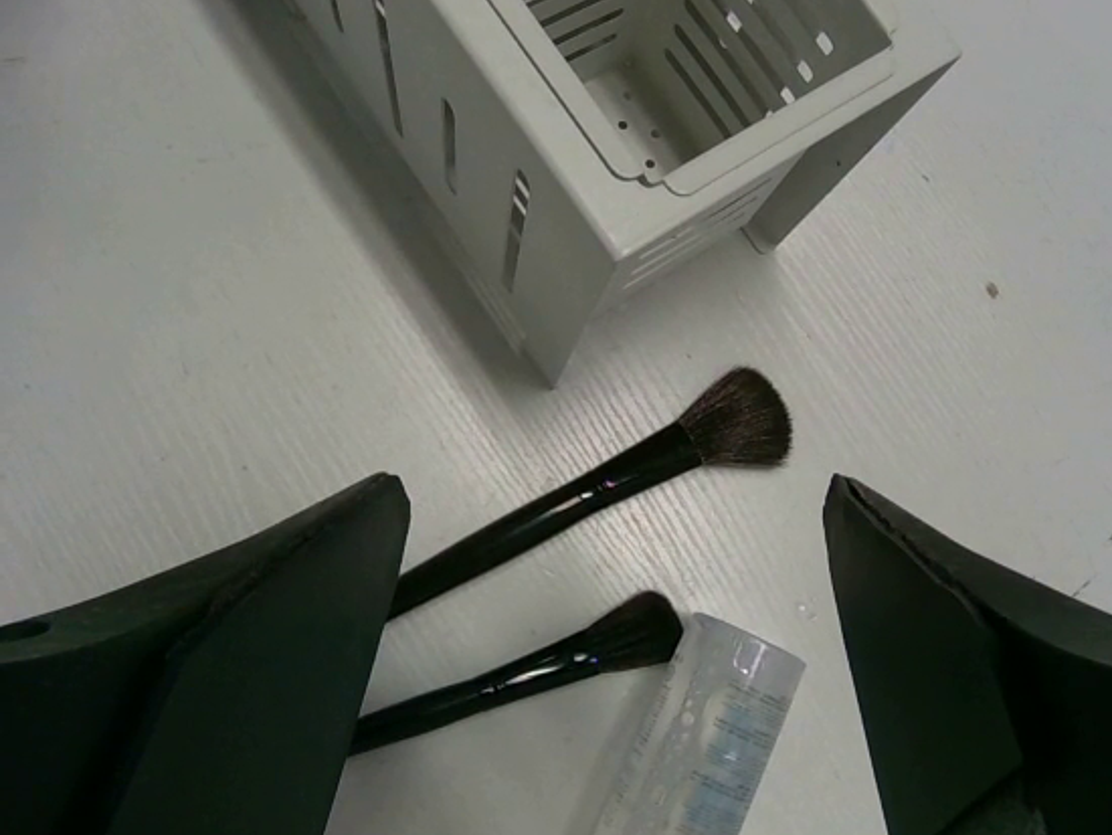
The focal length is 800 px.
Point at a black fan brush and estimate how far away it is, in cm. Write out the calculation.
Pixel: (639, 633)
Edge pixels: (388, 745), (678, 617)
Span in pixels = sqrt((678 - 388)^2 + (745 - 617)^2) = 317 px
Physical span: about 10.2 cm
Depth = focal length * physical span / span in pixels = 800 * 10.2 / 317 = 25.7 cm
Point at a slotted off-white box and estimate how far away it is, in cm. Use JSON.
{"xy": [613, 91], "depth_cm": 28.8}
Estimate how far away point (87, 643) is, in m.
0.07
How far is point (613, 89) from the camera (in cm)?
28.8
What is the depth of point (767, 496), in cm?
29.7
